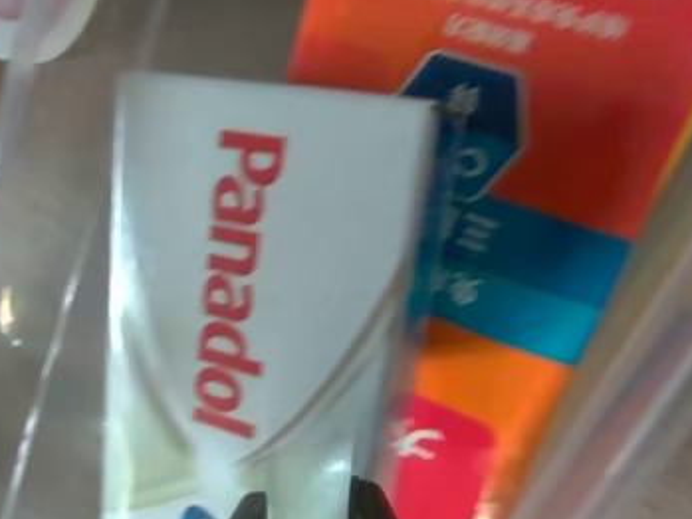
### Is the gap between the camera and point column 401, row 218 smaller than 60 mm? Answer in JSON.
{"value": false}

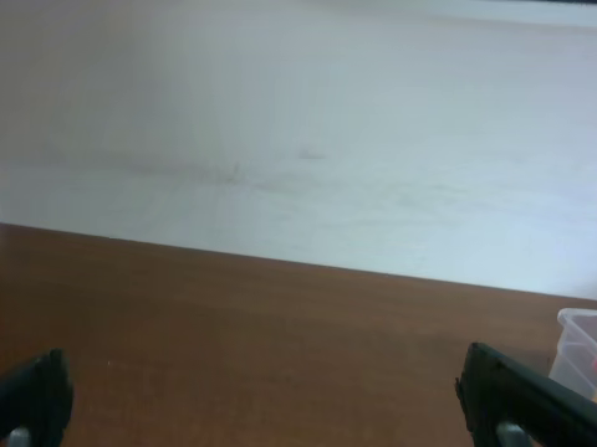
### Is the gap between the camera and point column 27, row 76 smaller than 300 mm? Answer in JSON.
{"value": false}

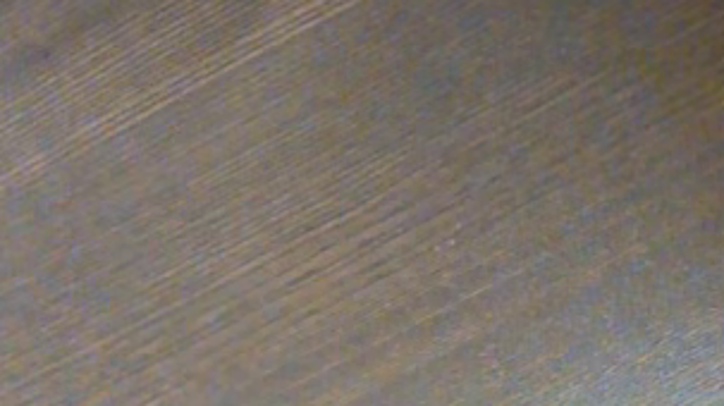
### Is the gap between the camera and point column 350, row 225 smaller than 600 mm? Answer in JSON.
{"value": true}

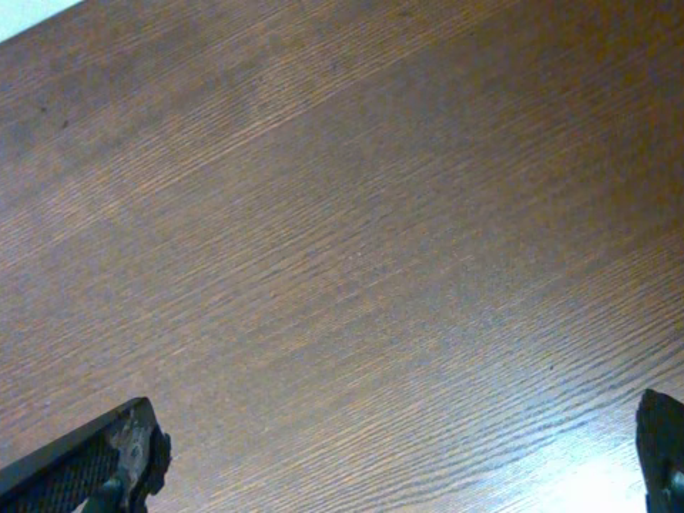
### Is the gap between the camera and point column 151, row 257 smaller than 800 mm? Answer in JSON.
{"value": true}

